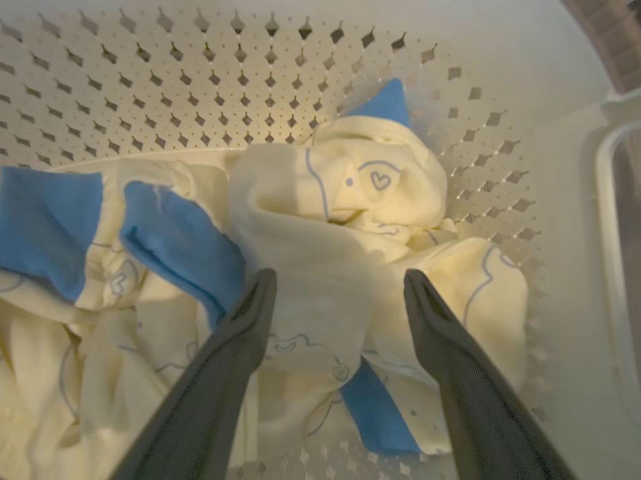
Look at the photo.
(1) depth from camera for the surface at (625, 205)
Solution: Around 12.4 inches
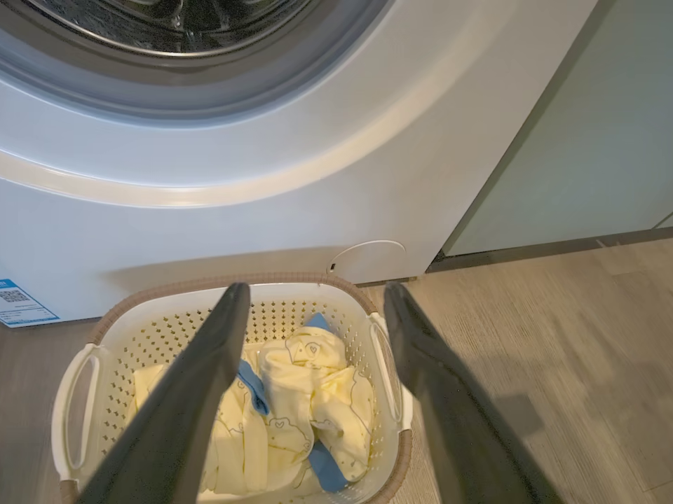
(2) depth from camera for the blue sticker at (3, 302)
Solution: Around 15.0 inches
